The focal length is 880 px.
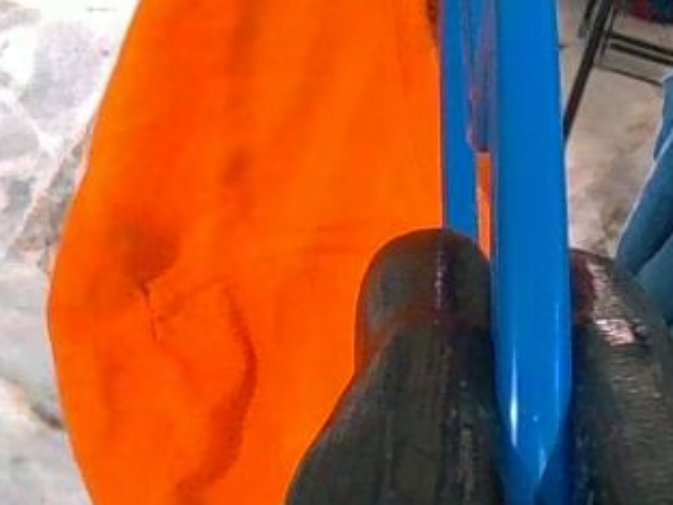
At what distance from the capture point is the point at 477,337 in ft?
0.235

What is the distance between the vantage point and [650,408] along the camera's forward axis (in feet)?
0.205

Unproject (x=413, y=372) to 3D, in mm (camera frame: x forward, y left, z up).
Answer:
(67, -6, -9)

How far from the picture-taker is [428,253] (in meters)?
0.085

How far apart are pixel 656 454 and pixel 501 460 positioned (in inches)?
0.44

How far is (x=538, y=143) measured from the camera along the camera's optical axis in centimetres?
7.4

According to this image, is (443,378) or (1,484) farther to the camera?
(1,484)

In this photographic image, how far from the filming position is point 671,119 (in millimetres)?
871

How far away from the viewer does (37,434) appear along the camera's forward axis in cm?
100.9

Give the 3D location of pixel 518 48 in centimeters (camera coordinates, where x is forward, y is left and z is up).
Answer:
(7.8, -1.7, 1.9)

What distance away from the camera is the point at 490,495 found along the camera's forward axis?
0.060 metres

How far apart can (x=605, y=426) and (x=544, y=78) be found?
0.103 ft

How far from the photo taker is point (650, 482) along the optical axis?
0.058 metres

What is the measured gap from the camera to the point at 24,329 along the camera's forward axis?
1.112m

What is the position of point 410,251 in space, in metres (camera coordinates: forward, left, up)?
(0.087, -0.008, 0.000)

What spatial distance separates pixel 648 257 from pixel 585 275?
0.875 meters

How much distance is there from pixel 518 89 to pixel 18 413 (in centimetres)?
103.4

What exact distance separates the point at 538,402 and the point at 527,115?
0.025 m

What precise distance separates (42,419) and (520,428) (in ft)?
3.374
